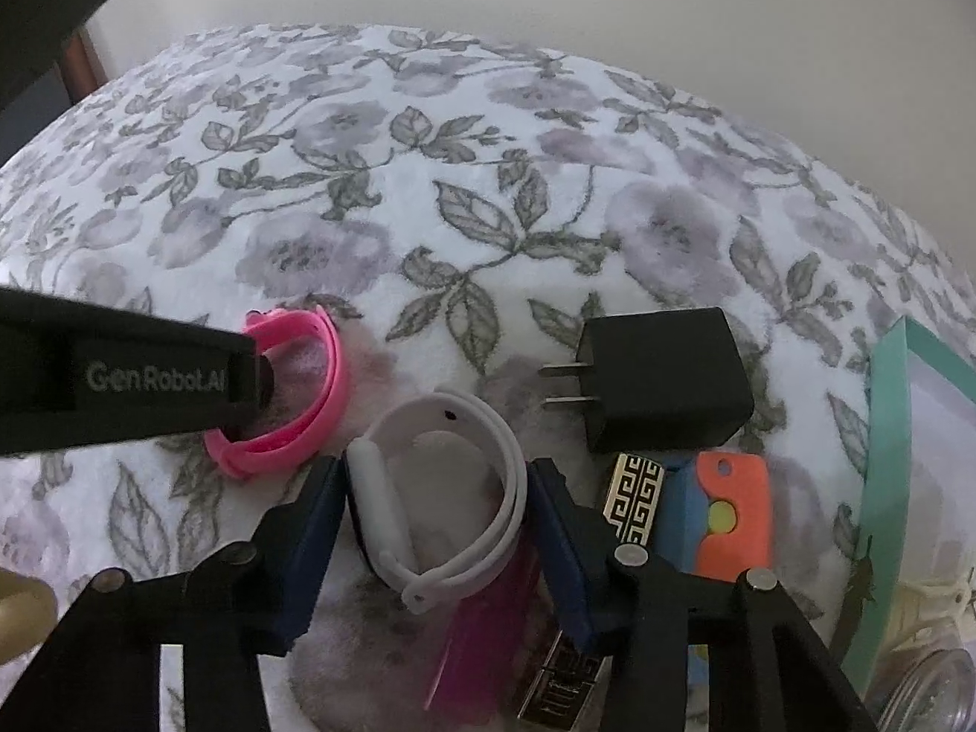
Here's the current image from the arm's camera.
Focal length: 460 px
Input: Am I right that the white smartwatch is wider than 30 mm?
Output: yes
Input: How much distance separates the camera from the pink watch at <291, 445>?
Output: ~135 mm
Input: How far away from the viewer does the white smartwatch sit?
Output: ~131 mm
